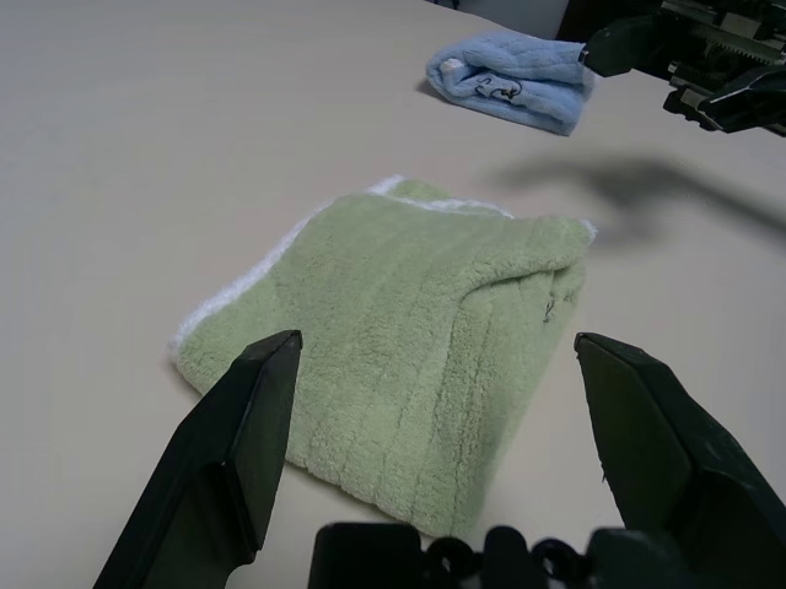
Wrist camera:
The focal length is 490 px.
[request] For the shortest reach from an image edge to the light blue cloth at (513,76), should the arm enter from the left or right edge?
(A) right
(B) left
[reply] (A) right
[request] Would lifting the light blue cloth at (513,76) straight up in the picture leave it on the left side of the image?
(A) no
(B) yes
[reply] (A) no
